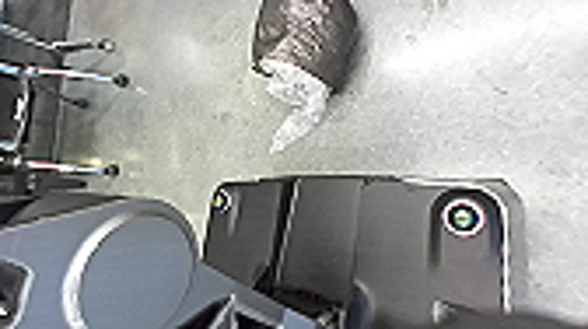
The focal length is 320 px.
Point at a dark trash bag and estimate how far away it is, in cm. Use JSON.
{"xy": [306, 26], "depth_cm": 83.4}
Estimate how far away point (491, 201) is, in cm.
46.7
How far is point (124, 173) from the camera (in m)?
1.592
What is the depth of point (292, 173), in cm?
101.5
